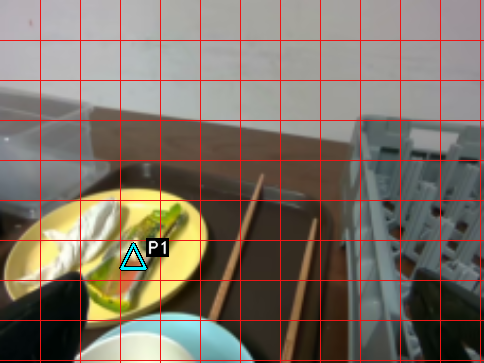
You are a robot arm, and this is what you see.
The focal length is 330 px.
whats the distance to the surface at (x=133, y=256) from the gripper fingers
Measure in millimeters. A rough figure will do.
252 mm.
